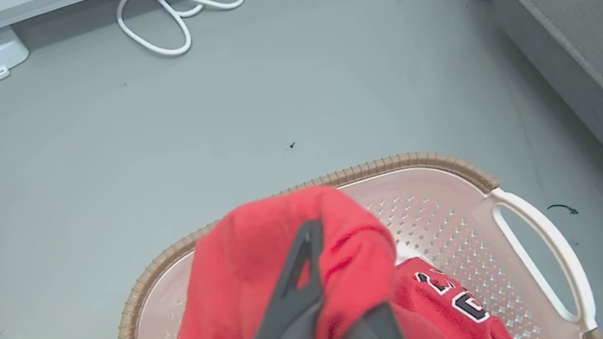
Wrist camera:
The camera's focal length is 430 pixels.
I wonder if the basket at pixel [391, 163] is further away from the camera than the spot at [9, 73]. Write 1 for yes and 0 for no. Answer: 0
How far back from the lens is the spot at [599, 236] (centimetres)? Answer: 43.5
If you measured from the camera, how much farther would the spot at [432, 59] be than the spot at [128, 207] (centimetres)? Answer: 8.9
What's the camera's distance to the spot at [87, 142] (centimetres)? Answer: 54.3
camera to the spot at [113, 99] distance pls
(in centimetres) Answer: 57.8
